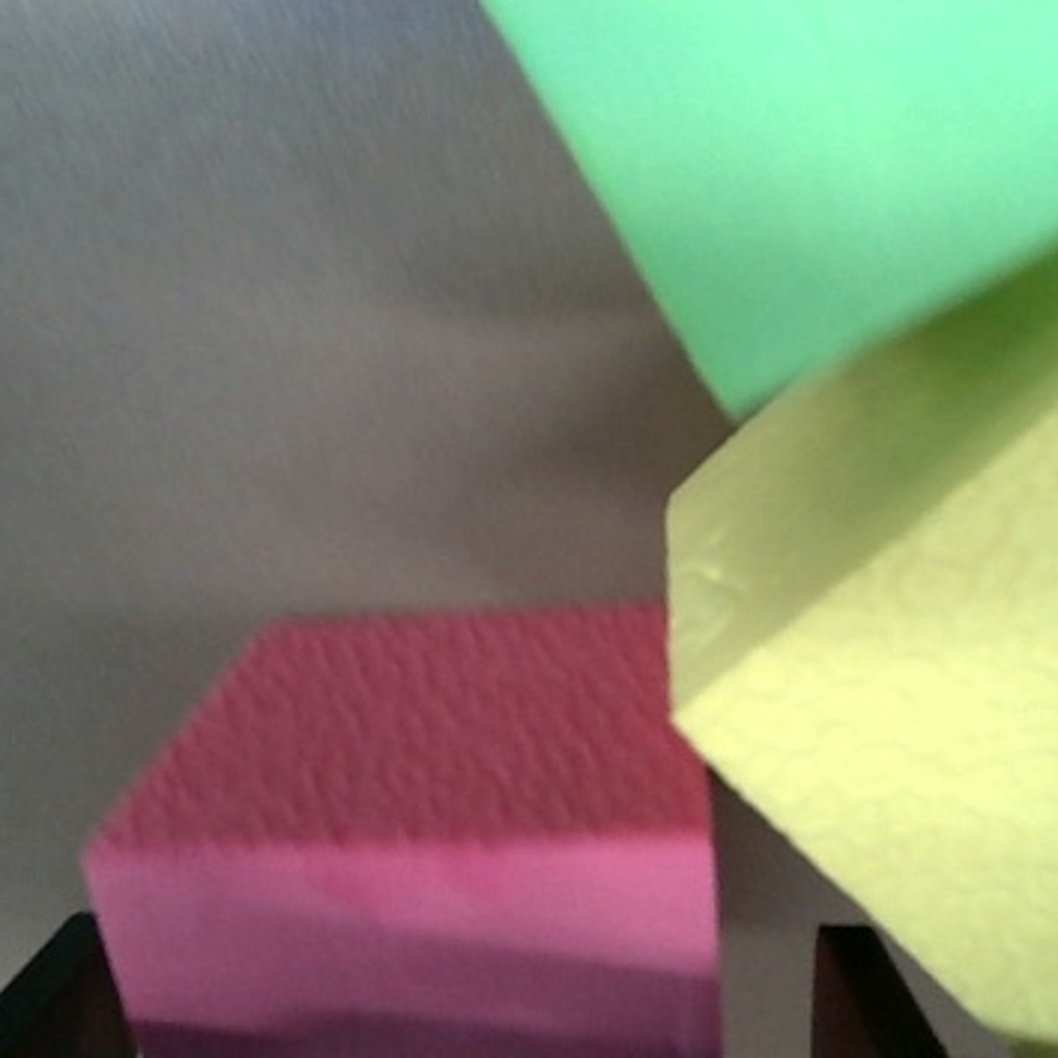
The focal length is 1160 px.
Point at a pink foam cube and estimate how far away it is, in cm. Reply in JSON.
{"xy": [407, 883], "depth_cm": 10.7}
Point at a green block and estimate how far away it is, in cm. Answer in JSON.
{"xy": [847, 61], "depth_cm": 7.8}
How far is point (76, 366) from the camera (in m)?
0.15
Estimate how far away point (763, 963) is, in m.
0.18
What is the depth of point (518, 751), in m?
0.12
